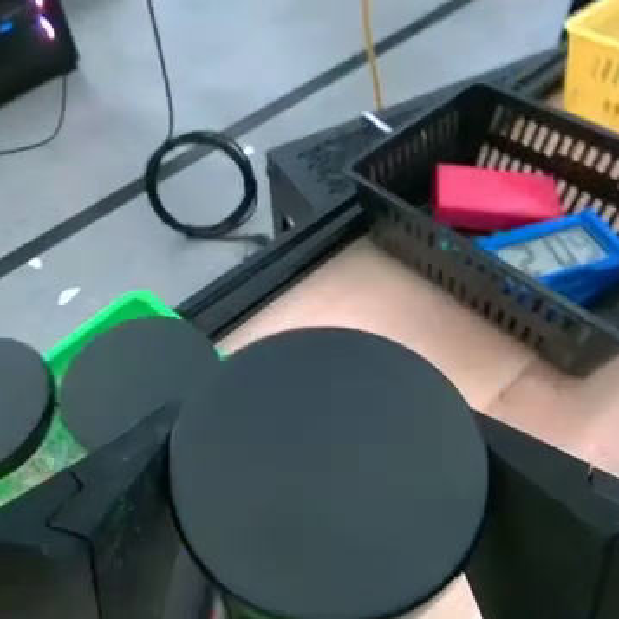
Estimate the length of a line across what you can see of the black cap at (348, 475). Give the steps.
Real size: about 4.3 cm
Edges: (170, 475), (486, 475)
Apparent size = 486 - 170 = 316 px
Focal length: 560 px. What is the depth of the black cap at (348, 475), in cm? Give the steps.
Depth = focal length * real size / apparent size = 560 * 4.3 / 316 = 7.6 cm
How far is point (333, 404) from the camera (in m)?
0.082
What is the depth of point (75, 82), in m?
2.082
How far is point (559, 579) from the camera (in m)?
0.066
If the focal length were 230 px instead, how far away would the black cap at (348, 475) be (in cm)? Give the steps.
Depth = focal length * real size / apparent size = 230 * 4.3 / 316 = 3.1 cm
